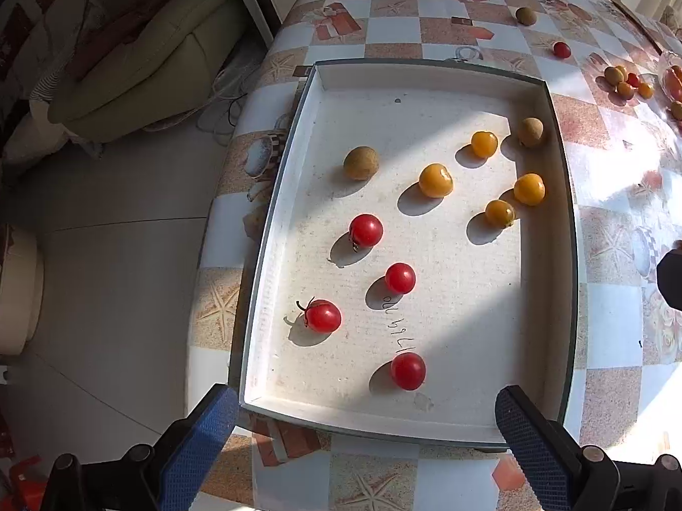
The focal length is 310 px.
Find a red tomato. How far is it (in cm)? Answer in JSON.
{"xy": [406, 367], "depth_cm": 18.8}
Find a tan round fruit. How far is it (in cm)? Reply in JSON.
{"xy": [361, 164], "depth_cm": 21.0}
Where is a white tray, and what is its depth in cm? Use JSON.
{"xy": [488, 315], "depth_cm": 20.3}
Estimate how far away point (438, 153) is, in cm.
22.6
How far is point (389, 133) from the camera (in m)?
0.235
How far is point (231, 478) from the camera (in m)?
0.209
